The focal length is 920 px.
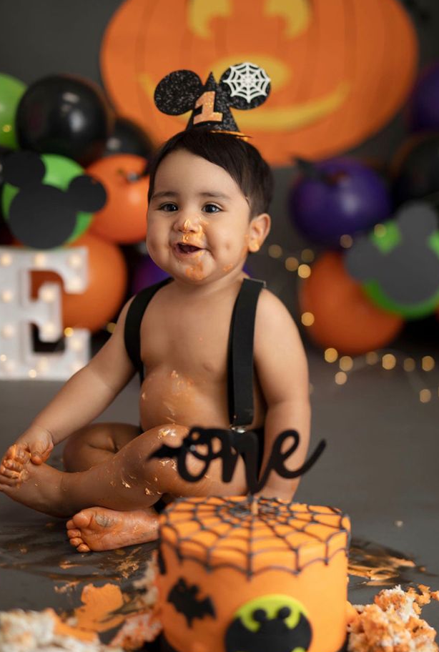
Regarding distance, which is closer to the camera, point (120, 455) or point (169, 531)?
point (169, 531)

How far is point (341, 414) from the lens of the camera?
6.86 feet

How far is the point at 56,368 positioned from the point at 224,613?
4.75ft

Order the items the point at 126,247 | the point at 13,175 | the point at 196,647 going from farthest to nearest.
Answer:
1. the point at 126,247
2. the point at 13,175
3. the point at 196,647

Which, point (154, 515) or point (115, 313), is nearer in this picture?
point (154, 515)

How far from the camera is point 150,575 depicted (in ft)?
3.94

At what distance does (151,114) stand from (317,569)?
218 cm

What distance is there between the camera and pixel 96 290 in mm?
2414

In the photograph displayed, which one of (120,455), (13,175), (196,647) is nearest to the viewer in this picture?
(196,647)

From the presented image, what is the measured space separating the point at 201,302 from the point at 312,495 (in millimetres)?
449

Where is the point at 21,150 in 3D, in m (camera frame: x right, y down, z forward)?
(-0.50, -0.45, 2.32)

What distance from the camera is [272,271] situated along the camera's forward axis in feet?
9.90

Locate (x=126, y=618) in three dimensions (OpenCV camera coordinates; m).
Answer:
(-0.11, 0.36, 1.12)

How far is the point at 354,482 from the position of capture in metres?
1.67

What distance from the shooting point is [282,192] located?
9.89 feet

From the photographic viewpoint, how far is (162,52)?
290cm

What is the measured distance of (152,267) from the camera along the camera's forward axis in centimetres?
250

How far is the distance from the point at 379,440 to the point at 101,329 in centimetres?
97

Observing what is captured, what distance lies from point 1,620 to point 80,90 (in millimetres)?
1582

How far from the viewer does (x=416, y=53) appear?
115 inches

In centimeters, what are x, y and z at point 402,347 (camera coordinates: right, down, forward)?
(55, 6, 276)

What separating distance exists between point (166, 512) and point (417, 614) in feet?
1.14

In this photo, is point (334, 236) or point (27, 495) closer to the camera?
point (27, 495)
